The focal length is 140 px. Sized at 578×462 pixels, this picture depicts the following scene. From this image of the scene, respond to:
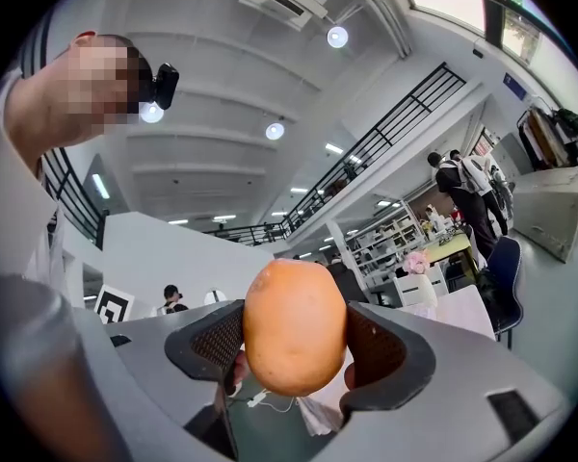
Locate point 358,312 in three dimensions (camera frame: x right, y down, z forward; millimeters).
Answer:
(45, 53, 82)

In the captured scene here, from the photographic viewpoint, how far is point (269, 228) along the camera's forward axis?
5.884m

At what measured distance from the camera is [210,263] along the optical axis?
2756 millimetres

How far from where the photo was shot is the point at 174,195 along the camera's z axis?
4885mm

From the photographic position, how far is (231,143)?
14.105 feet

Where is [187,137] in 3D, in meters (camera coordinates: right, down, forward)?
(-3.042, -2.807, 3.395)

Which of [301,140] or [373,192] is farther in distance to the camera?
[301,140]

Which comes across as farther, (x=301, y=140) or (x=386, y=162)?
(x=301, y=140)

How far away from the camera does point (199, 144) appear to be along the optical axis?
3.813 m

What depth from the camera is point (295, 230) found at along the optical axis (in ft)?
17.754

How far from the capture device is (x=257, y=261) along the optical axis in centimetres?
354.7

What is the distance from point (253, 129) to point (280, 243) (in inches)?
166.39

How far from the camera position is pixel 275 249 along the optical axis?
17.454ft

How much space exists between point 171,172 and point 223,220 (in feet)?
10.886

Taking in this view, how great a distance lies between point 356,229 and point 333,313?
7.060 metres

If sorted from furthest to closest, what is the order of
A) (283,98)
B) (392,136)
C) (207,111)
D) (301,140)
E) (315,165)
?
(315,165) > (301,140) > (283,98) > (207,111) > (392,136)

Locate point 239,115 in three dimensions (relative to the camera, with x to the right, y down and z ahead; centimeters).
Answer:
(-150.5, -350.0, 358.8)

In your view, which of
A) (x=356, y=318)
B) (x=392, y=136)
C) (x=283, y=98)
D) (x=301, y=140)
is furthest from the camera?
(x=301, y=140)

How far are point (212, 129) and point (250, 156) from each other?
1.731 m

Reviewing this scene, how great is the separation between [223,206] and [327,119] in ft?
18.559

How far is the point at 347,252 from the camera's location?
12.941ft

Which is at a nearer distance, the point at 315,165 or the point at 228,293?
the point at 228,293
